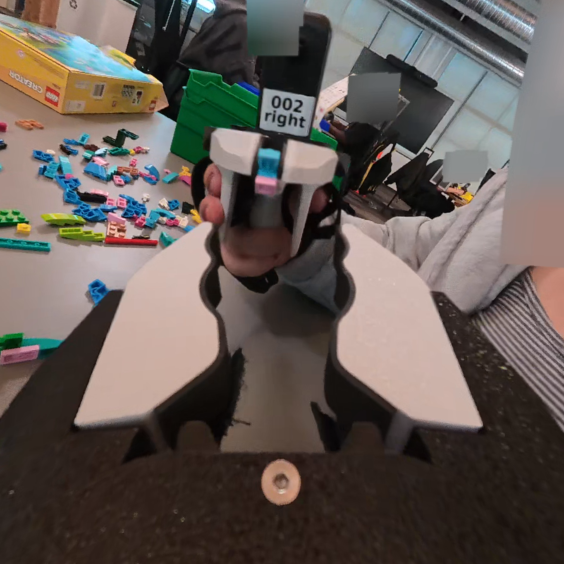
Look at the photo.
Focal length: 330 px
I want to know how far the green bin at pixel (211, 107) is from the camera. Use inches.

19

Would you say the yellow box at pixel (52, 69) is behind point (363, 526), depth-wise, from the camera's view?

yes

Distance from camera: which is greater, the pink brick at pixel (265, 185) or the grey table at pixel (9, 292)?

grey table

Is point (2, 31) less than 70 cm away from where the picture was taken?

yes

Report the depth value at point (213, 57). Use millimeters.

1624

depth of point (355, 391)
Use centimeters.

7

